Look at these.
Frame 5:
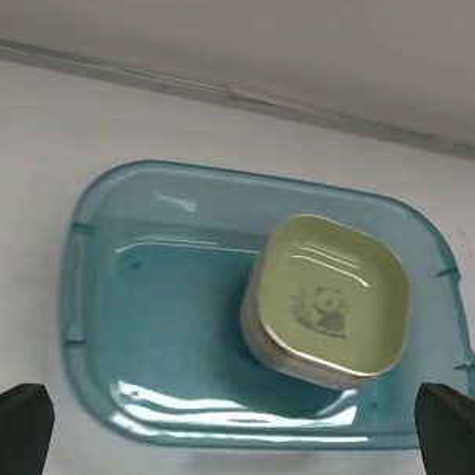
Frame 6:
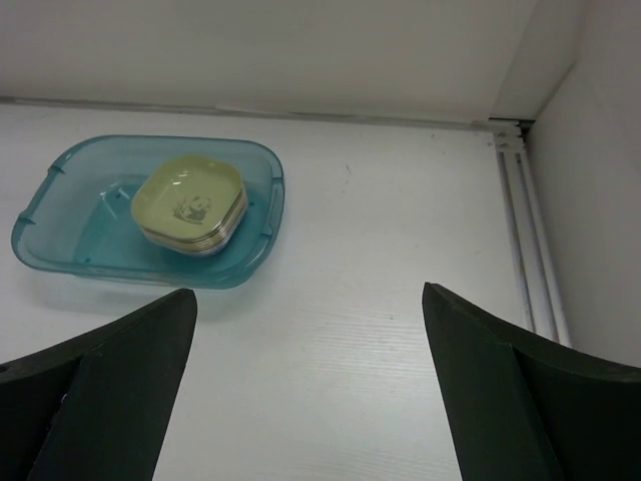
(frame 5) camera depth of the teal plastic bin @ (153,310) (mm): 569
